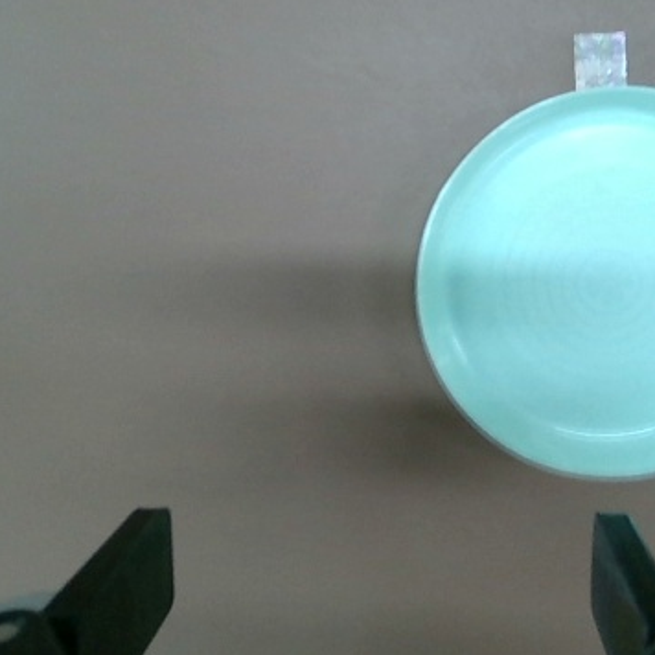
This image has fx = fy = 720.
Should the operator aim the camera further right or left to push the green plate located at x=617, y=278 out of the frame sooner?
left

Would turning the camera left swing it toward or away from the green plate located at x=617, y=278?
away from

